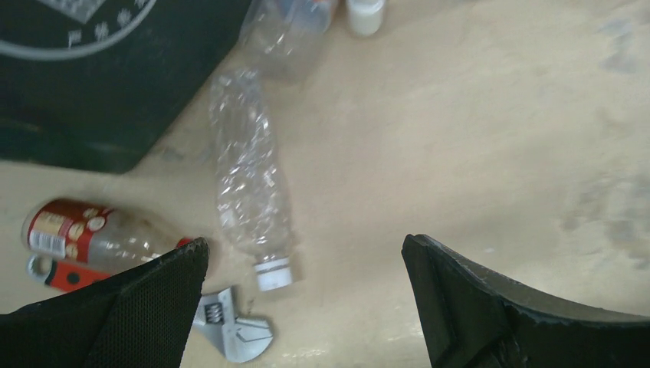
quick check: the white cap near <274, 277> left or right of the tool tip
left
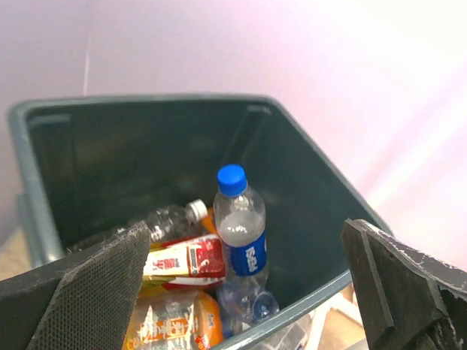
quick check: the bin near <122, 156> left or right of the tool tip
left
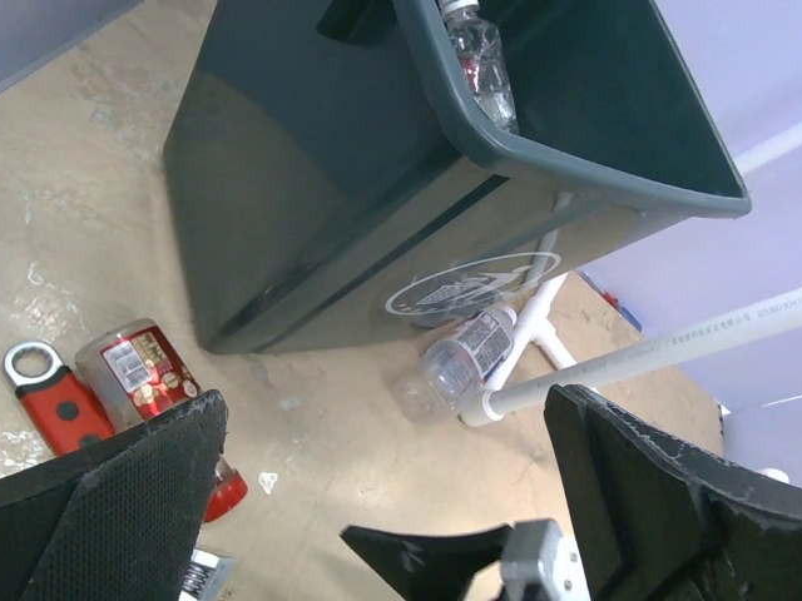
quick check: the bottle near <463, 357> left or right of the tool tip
right
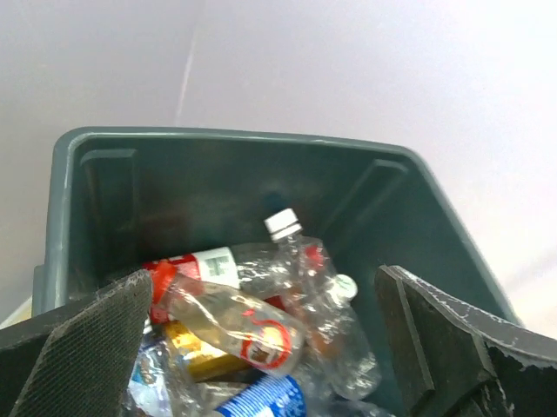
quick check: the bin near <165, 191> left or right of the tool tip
left
